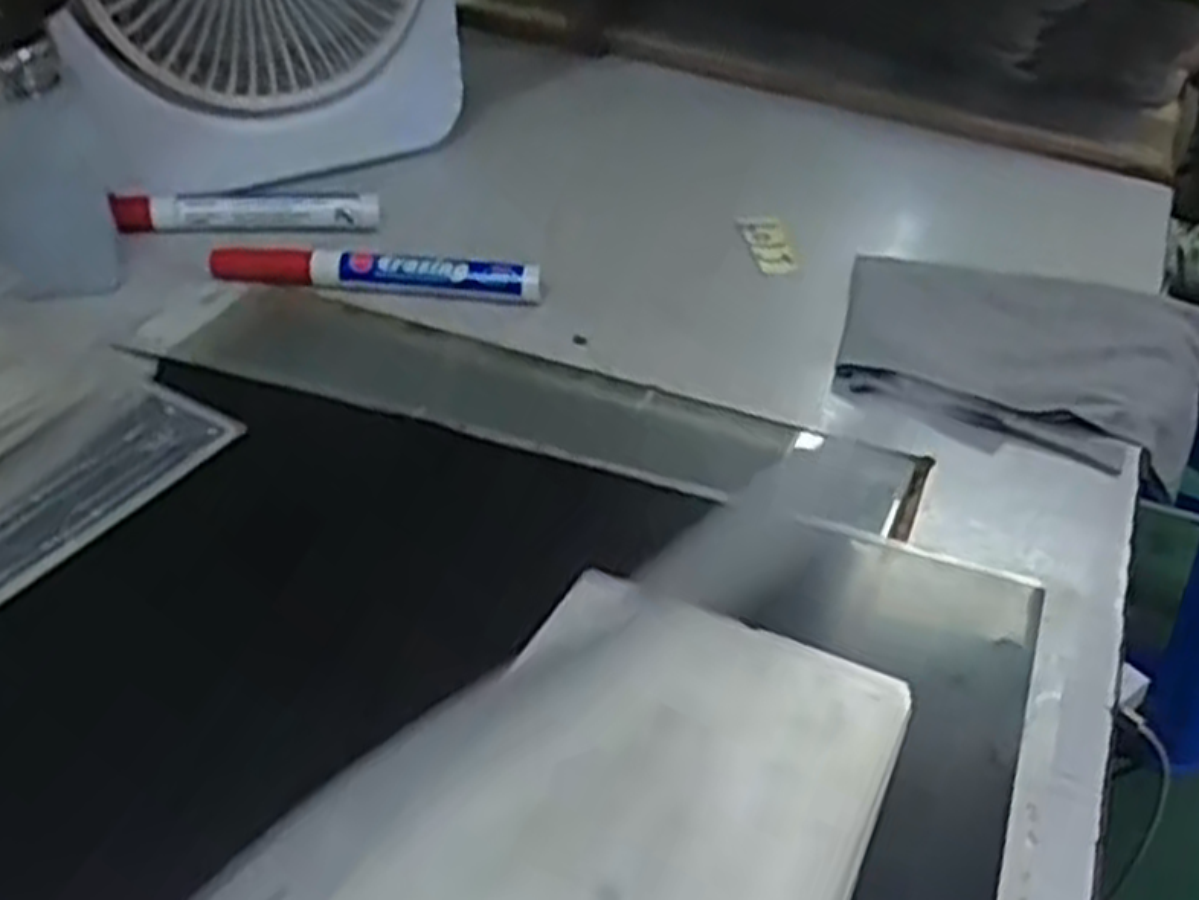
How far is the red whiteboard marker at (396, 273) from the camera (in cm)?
53.3
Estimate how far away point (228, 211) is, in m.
0.556
